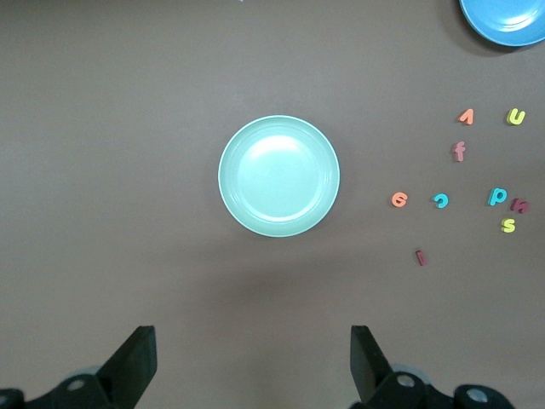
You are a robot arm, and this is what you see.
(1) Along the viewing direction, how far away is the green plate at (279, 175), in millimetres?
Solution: 556 millimetres
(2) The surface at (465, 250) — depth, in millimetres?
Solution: 588 millimetres
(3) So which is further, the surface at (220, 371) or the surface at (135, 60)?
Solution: the surface at (220, 371)
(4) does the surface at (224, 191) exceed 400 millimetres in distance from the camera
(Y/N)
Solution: Y
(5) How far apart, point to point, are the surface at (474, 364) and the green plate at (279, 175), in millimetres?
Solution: 515 millimetres
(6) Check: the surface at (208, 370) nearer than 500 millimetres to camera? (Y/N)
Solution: N
